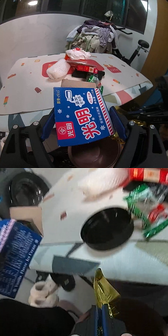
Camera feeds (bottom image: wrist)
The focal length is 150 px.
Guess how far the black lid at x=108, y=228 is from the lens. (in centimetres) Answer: 25.0 centimetres.
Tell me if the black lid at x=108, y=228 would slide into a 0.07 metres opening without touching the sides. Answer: nope
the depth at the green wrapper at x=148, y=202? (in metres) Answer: 0.202 metres from the camera.
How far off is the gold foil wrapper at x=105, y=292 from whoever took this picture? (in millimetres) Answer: I'd say 148 millimetres.
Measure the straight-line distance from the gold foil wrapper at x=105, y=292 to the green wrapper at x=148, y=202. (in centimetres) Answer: 16.0 centimetres
